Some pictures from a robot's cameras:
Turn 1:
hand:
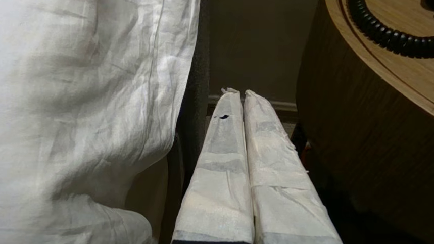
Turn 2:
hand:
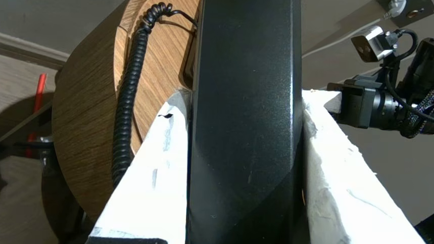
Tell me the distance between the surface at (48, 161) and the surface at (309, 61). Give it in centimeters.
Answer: 77.1 cm
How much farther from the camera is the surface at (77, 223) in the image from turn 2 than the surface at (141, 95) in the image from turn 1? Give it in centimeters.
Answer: 55.4 cm
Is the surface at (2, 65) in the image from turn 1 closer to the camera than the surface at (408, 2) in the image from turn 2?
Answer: Yes
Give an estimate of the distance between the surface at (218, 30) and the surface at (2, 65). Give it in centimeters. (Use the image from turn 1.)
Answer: 59.4 cm
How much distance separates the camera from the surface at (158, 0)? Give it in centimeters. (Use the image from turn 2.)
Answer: 40.0 cm
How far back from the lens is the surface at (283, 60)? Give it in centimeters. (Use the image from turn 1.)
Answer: 80.4 cm
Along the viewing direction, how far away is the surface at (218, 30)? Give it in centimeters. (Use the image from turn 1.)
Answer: 73.6 cm
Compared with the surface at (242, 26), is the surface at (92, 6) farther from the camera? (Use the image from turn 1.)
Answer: No
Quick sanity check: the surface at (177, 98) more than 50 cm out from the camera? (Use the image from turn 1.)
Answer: No
